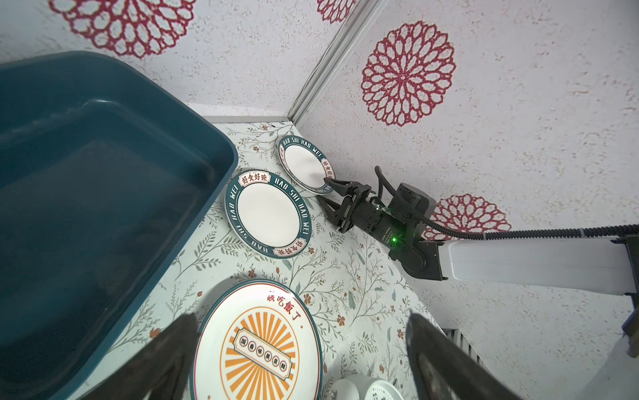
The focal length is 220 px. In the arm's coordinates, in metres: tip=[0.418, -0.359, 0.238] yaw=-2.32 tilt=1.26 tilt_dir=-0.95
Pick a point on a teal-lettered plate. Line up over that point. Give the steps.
Teal-lettered plate: pixel (267, 210)
Spot straight below the gripper: (181, 381)
Gap right in the image: about 0.073 m
Gap up in the image: about 0.251 m
Image right, in the arm's axes = (cos(yaw), sin(yaw)) = (cos(-2.32), sin(-2.32)) = (-0.681, -0.732)
Image up, in the arm's axes = (-sin(yaw), cos(yaw)) = (0.732, -0.681)
Move = gap right * image right + gap up * image up = 0.073 * (-0.681, -0.732) + 0.251 * (0.732, -0.681) = (0.134, -0.224) m
Target = tip + move = (0.418, -0.359) + (0.134, -0.224) = (0.552, -0.583) m
Distance to move = sqrt(0.134^2 + (-0.224)^2) = 0.261 m
Lined up before the move (within 0.02 m)? 0.261 >= 0.02, so no
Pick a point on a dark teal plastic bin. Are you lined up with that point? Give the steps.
Dark teal plastic bin: pixel (116, 165)
Spot straight below the gripper: (181, 381)
Gap right in the image: about -0.161 m
Gap up in the image: about 0.218 m
Image right, in the arm's axes = (cos(yaw), sin(yaw)) = (cos(-2.32), sin(-2.32)) = (-0.681, -0.732)
Image up, in the arm's axes = (-sin(yaw), cos(yaw)) = (0.732, -0.681)
Move = gap right * image right + gap up * image up = -0.161 * (-0.681, -0.732) + 0.218 * (0.732, -0.681) = (0.269, -0.031) m
Target = tip + move = (0.418, -0.359) + (0.269, -0.031) = (0.687, -0.390) m
Distance to move = sqrt(0.269^2 + (-0.031)^2) = 0.271 m
Lined up (within 0.02 m)? 0.271 >= 0.02, so no
